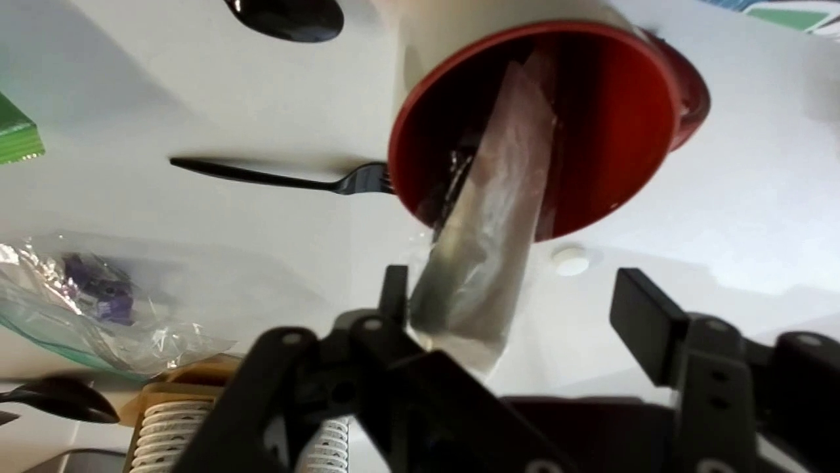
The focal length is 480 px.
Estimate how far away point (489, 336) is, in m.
0.142
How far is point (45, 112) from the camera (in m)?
0.244
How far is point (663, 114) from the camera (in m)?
0.143
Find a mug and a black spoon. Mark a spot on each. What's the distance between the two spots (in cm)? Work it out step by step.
Mug: pixel (640, 122), depth ≈ 15.7 cm
Black spoon: pixel (60, 396), depth ≈ 47.9 cm
Gap across the image ≈ 47.3 cm
Depth gap = 47.9 − 15.7 = 32.2 cm
Straight-line distance = √(gap across the image² + depth gap²) = √(47.3² + 32.2²) = 57.2 cm
